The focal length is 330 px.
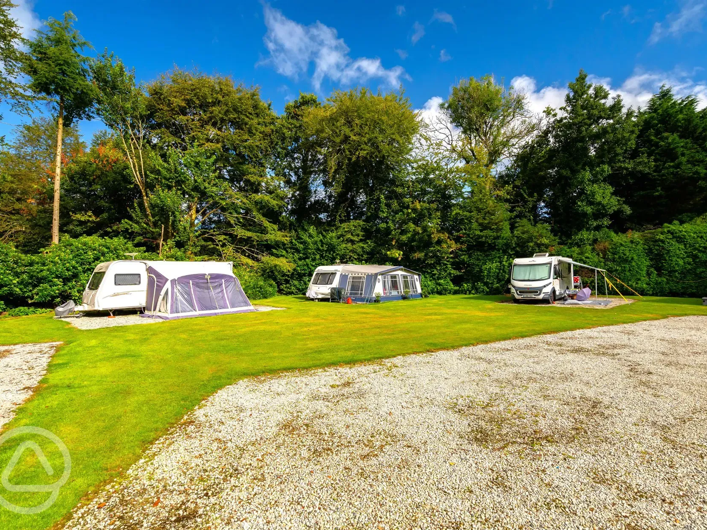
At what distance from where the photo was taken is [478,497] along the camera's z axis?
93.3 inches

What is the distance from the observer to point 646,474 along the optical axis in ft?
8.38

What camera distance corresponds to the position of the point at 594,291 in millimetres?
19075

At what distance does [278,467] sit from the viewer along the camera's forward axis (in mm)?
2797

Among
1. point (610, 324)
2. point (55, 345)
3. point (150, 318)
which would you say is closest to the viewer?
point (55, 345)

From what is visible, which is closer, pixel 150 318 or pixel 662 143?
pixel 150 318

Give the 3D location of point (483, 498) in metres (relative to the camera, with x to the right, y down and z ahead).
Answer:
(0.92, 1.65, 2.35)

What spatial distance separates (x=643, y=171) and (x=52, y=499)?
28773 millimetres

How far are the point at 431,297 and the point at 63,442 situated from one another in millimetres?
18704

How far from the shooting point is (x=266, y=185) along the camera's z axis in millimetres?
23068

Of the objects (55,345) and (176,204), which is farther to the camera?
(176,204)

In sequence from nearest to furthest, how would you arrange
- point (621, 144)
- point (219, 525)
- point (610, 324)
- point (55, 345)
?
point (219, 525) < point (55, 345) < point (610, 324) < point (621, 144)

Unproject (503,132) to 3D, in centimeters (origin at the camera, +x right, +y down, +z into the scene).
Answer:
(1230, -1088, 2733)

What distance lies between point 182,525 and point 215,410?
1.90m

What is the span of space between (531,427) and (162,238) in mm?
20330

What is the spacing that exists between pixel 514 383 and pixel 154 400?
4.82m

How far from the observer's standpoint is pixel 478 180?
2213cm

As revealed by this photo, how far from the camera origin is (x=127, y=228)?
795 inches

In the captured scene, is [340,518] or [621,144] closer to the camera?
[340,518]

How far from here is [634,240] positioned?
17.4 metres

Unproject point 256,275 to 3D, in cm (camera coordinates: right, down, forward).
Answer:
(-596, 66, 2073)

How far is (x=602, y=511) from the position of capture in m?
2.18

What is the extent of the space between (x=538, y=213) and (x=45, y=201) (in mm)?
33517
